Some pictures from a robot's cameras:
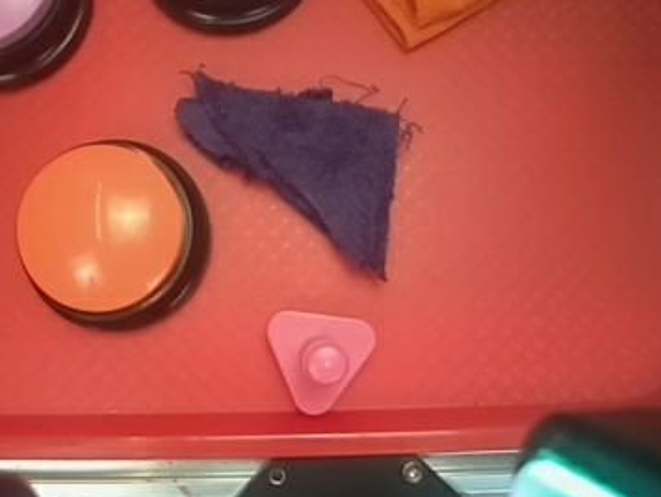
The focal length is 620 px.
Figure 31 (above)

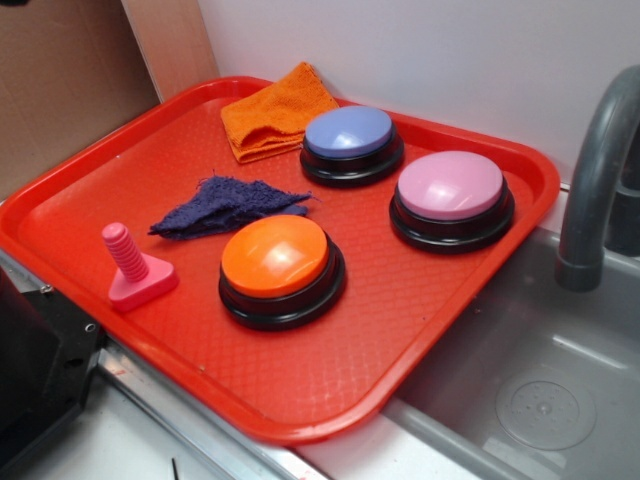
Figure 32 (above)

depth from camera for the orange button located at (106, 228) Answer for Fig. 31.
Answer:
approx. 248 mm
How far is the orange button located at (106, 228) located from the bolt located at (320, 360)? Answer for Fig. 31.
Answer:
approx. 106 mm
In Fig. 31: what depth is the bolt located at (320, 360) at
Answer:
approx. 267 mm
